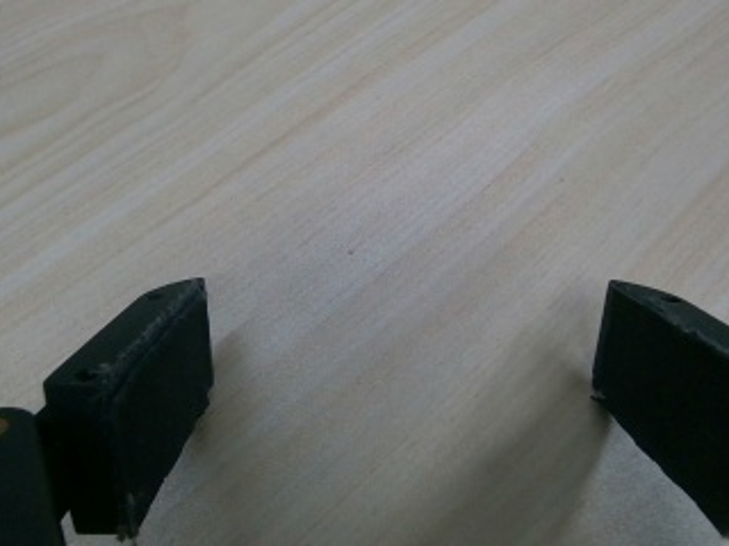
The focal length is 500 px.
Input: What's the range from the camera to the spot at pixel <222, 73>? I need it in mm. Leave out the unit.
Output: 142
Input: Quick one: depth of the spot at pixel <440, 58>? I need it in mm. Leave out the unit.
Output: 146
Input: Next, the distance between the spot at pixel <301, 119> and the spot at pixel <440, 58>. I need it in mm. Leave out the unit.
Output: 46
Input: Quick one: depth of the spot at pixel <301, 119>? I need it in mm. Leave out the unit.
Output: 135
